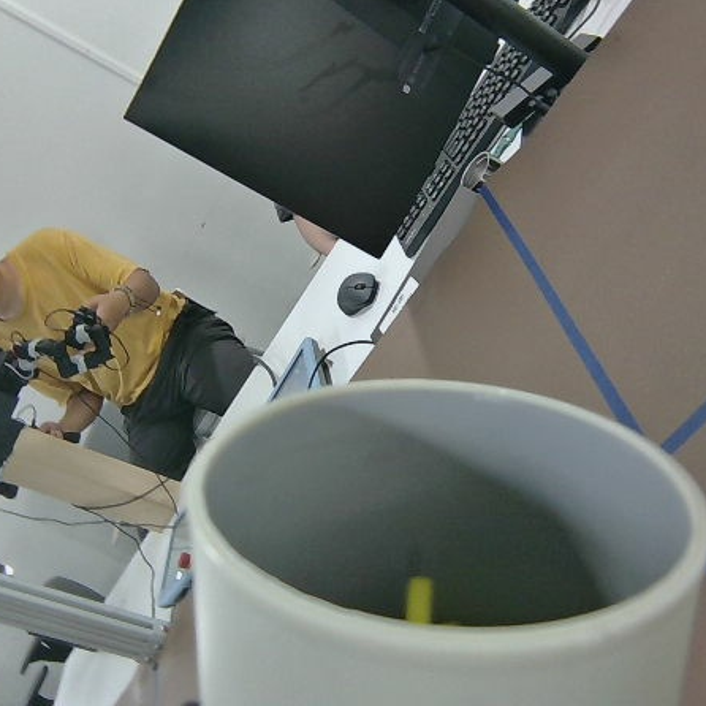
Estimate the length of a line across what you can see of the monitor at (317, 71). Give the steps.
True size ≈ 31.0 cm
Opposite edges: (184, 0), (443, 139)
Size in pixels = √((443 - 184)² + (139 - 0)²) = 294 px
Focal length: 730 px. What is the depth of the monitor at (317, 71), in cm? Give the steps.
Distance = focal length × true size / size in pixels = 730 × 31.0 / 294 = 77.0 cm
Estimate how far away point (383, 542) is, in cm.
16.7
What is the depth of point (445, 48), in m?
0.81
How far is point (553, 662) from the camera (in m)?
0.10
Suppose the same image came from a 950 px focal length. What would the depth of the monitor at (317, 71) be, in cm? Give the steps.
Distance = focal length × true size / size in pixels = 950 × 31.0 / 294 = 100.2 cm
